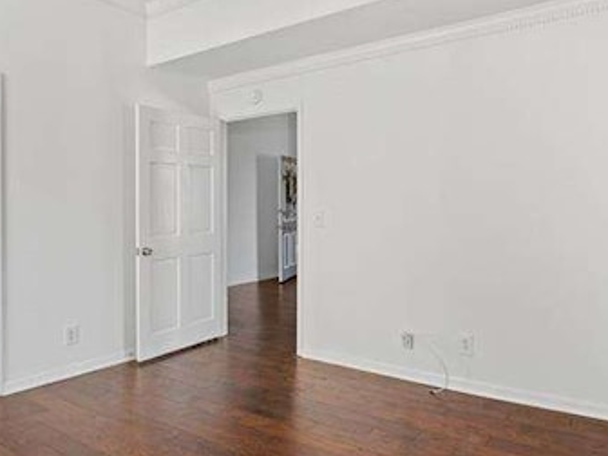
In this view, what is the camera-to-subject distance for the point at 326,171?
4.00 metres

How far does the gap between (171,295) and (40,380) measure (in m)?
1.09

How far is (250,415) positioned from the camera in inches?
120

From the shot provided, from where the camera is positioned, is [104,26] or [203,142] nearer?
[104,26]

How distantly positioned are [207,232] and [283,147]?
14.0ft

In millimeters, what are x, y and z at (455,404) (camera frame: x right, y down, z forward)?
(929, 1076, 3243)

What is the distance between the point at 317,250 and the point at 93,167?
182 cm

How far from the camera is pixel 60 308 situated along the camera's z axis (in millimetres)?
3626

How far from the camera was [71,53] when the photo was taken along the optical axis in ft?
11.8

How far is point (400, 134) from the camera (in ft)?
11.9

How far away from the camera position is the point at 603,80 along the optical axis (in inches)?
114

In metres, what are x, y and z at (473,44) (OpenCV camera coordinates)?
(1.11, -1.21, 3.28)

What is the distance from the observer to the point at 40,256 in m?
3.49

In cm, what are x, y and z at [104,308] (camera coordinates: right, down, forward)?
(-152, 60, 391)

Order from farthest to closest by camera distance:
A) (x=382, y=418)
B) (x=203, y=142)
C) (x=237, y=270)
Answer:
1. (x=237, y=270)
2. (x=203, y=142)
3. (x=382, y=418)

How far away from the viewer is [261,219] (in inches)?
316

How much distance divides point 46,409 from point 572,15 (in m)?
3.91

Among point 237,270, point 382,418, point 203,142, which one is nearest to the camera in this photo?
point 382,418

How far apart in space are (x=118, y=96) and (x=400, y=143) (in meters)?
2.21

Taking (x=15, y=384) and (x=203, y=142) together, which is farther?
(x=203, y=142)

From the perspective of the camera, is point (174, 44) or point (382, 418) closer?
point (382, 418)

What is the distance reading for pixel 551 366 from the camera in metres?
3.15

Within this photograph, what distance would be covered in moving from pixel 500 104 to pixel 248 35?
5.67 ft
